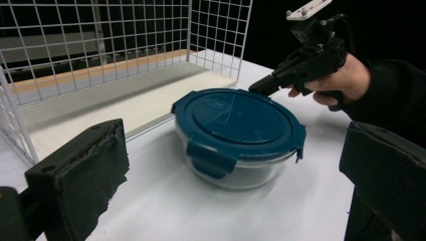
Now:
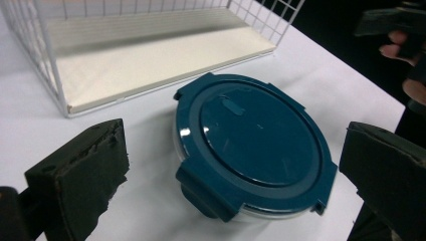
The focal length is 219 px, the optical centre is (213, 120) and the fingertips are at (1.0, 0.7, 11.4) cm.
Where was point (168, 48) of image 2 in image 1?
[138, 103]
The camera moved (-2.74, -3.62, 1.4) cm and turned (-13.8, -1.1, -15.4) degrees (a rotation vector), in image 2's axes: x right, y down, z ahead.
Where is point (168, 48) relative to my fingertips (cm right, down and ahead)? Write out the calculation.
In image 1: (138, 103)
Lens distortion: small
With the camera's turn undone = (138, 103) rotated by (13.8, 1.1, 15.4) degrees = (153, 28)
Shift in y = 28 − 48 = -20 px
Pixels from centre = 28 − 120 = -92 px
Depth = (focal length × move down − pixels from centre × move ahead) / shift = (219 × (-3.62) − (-92) × 1.4) / (-20) = (-792.78 − (-128.8)) / (-20) = -663.98 / (-20) = 33.2 cm
Right of the camera = (x − centre x) × depth / focal length = (168 − 213) × 33.2 / 219 = -6.8 cm
Down from the camera = (y − centre y) × depth / focal length = (48 − 120) × 33.2 / 219 = -10.9 cm
From the fingertips = (right, down, depth) − fingertips = (-6.8, -10.9, 33.2) − (1.0, 0.7, 11.4) = (-7.8, -11.6, 21.8) cm
Between the fingers? no
